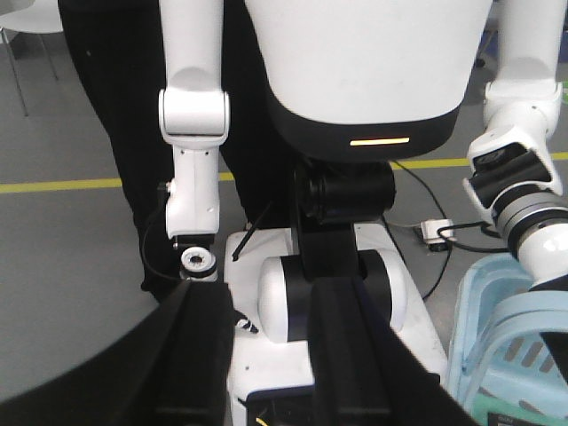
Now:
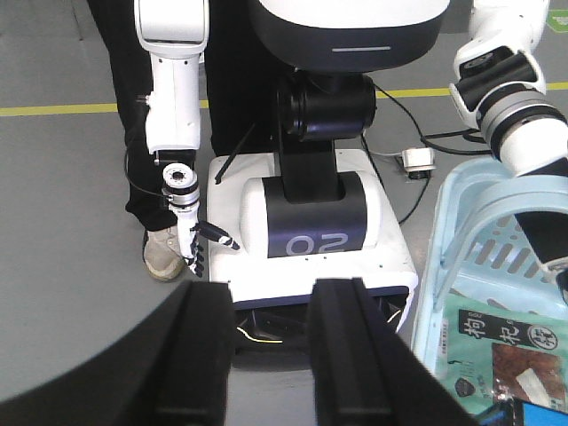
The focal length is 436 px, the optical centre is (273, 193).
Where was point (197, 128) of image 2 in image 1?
[216, 213]
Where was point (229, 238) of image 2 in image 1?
[247, 321]
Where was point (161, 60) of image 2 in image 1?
[182, 152]
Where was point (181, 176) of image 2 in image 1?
[199, 260]
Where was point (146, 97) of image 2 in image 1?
[167, 184]
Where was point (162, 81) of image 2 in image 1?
[184, 170]
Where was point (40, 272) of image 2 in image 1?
[54, 353]
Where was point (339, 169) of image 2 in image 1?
[359, 247]
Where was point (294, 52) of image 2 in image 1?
[312, 145]
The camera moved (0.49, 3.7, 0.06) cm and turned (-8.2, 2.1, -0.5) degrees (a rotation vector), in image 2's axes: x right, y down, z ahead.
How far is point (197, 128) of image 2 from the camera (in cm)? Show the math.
Match in image 1: (216, 213)
Lens distortion: small
Corrected for the turn = (216, 213) rotated by (8.2, -2.1, 0.5) degrees = (199, 150)
Disparity in y = 150 - 128 = 22 px
Pixels from centre = 150 - 193 = -43 px
Depth = (focal length × move down - pixels from centre × move ahead) / disparity = (436 × 3.7 - (-43) × 0.06) / 22 = (1613.2 - (-2.58)) / 22 = 1615.78 / 22 = 73.4 cm
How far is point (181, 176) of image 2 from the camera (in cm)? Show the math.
Match in image 1: (199, 260)
Lens distortion: small
Corrected for the turn = (199, 260) rotated by (8.2, -2.1, 0.5) degrees = (183, 197)
Disparity in y = 197 - 176 = 21 px
Pixels from centre = 197 - 193 = 4 px
Depth = (focal length × move down - pixels from centre × move ahead) / disparity = (436 × 3.7 - 4 × 0.06) / 21 = (1613.2 - 0.24) / 21 = 1612.96 / 21 = 76.8 cm
